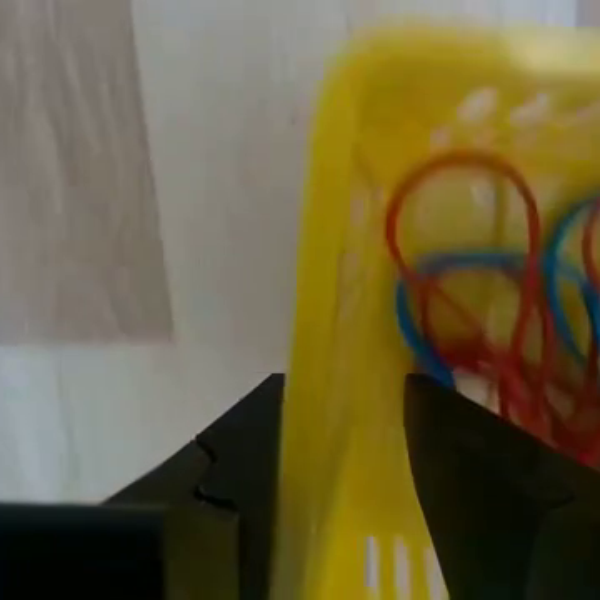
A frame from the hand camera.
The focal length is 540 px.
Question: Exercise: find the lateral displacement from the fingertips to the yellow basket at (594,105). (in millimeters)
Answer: right by 45 millimeters

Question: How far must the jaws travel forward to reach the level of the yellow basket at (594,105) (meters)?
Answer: 0.011 meters

